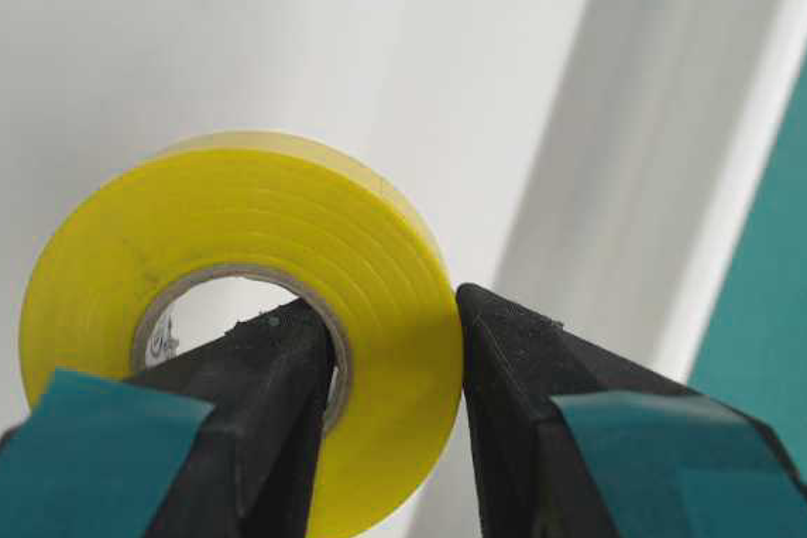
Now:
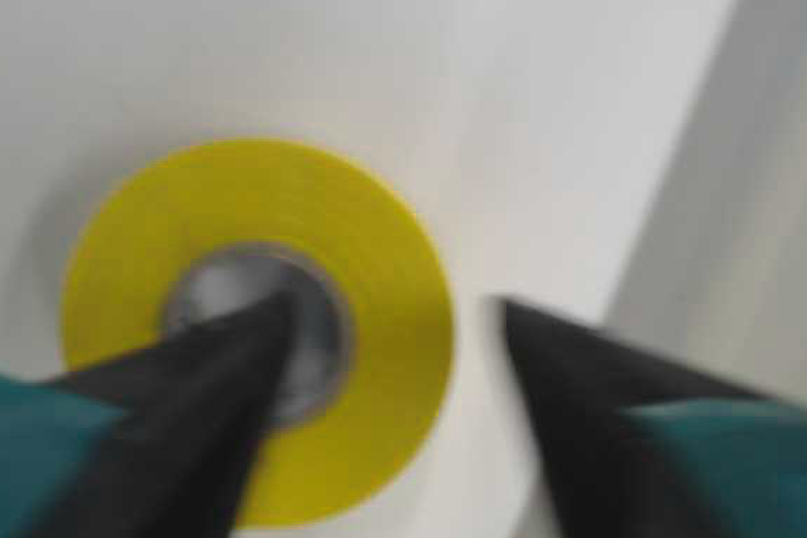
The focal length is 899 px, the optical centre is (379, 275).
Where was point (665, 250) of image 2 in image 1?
[552, 211]
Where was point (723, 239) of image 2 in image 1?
[597, 200]
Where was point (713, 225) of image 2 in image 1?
[589, 189]
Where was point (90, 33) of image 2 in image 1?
[83, 51]
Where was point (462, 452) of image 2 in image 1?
hidden
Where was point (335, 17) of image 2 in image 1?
[277, 33]
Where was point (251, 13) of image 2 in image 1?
[210, 31]
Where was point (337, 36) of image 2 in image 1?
[279, 47]
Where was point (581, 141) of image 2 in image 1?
[479, 125]
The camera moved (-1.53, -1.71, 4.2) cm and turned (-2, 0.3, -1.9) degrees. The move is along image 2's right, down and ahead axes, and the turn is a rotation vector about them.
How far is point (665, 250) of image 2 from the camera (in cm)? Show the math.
Match in image 1: (552, 211)
Lens distortion: small
Without the rotation = (552, 211) rotated by (2, -0.3, 1.9) degrees = (550, 185)
Shift in x = 550 − 665 = -115 px
Pixels from centre = 550 − 379 = 171 px
Depth = (focal length × move right − pixels from centre × move ahead) ÷ shift = (899 × (-1.53) − 171 × 4.2) ÷ (-115) = (-1375.47 − 718.2) ÷ (-115) = -2093.67 ÷ (-115) = 18.2 cm
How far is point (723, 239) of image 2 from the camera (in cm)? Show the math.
Match in image 1: (597, 200)
Lens distortion: small
Without the rotation = (597, 200) rotated by (2, -0.3, 1.9) degrees = (596, 176)
Shift in x = 596 − 723 = -127 px
Pixels from centre = 596 − 379 = 217 px
Depth = (focal length × move right − pixels from centre × move ahead) ÷ shift = (899 × (-1.53) − 217 × 4.2) ÷ (-127) = (-1375.47 − 911.4) ÷ (-127) = -2286.87 ÷ (-127) = 18.0 cm
